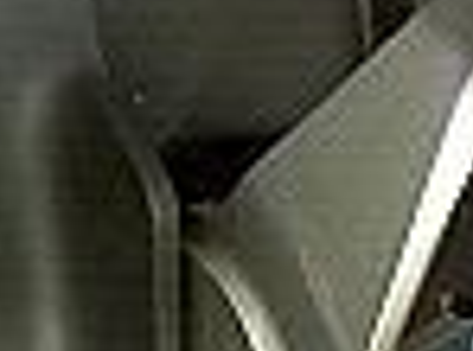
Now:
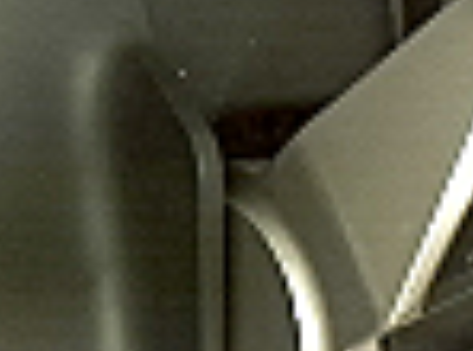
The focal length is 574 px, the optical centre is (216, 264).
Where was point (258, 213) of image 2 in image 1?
[215, 260]
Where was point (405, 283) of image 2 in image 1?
[374, 335]
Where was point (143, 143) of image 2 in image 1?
[90, 180]
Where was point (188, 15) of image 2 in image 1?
[142, 37]
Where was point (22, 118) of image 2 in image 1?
out of view
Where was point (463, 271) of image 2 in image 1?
[438, 316]
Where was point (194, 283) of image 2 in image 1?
[148, 334]
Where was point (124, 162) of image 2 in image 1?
[69, 200]
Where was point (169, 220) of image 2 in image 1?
[119, 264]
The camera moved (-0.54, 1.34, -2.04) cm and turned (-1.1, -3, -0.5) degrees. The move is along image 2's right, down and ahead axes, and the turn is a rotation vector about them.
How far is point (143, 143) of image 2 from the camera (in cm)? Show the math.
In image 1: (90, 180)
Lens distortion: small
Corrected for the turn = (90, 180) rotated by (1.1, 3, 0.5) degrees = (122, 169)
Parallax in y = 169 - 143 = 26 px
Pixels from centre = 169 - 264 = -95 px
Depth = (focal length · move down - pixels from centre · move ahead) / parallax = (574 · 1.34 - (-95) · (-2.04)) / 26 = (769.16 - 193.8) / 26 = 575.36 / 26 = 22.1 cm
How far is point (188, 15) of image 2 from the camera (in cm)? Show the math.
In image 1: (142, 37)
Lens distortion: small
Corrected for the turn = (142, 37) rotated by (1.1, 3, 0.5) degrees = (174, 25)
Parallax in x = 174 - 188 = -14 px
Pixels from centre = 174 - 216 = -42 px
Depth = (focal length · move right - pixels from centre · move ahead) / parallax = (574 · (-0.54) - (-42) · (-2.04)) / (-14) = (-309.96 - 85.68) / (-14) = -395.64 / (-14) = 28.3 cm
